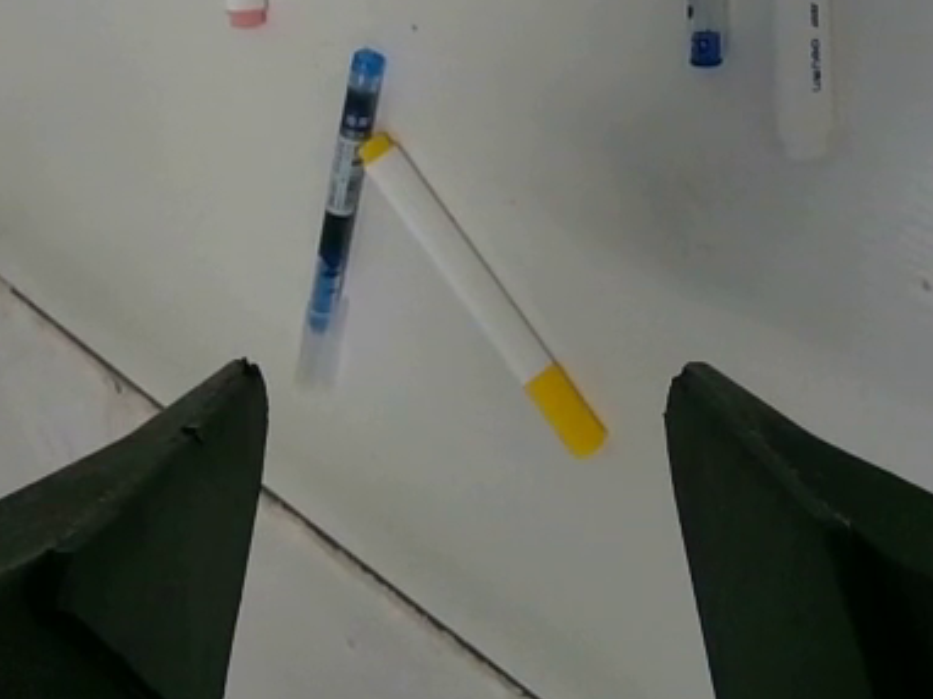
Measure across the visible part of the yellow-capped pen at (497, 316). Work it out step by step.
True size ≈ 12.2 cm
Edges: (367, 142), (597, 449)
Size in pixels = sqrt((597 - 367)^2 + (449 - 142)^2) = 384 px
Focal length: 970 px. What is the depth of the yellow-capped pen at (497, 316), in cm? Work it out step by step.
Distance from the camera = focal length * true size / size in pixels = 970 * 12.2 / 384 = 30.8 cm
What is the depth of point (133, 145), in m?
0.390
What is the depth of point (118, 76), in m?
0.380
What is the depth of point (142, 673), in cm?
9.3
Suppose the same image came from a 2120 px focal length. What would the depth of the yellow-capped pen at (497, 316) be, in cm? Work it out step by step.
Distance from the camera = focal length * true size / size in pixels = 2120 * 12.2 / 384 = 67.4 cm
